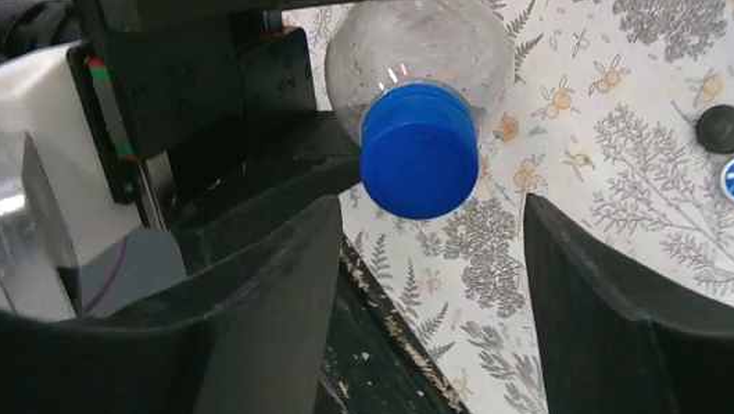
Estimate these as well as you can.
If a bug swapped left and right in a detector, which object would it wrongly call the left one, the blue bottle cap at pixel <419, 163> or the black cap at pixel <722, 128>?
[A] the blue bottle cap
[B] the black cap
B
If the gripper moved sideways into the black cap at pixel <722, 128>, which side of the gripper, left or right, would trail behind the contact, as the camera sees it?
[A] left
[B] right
A
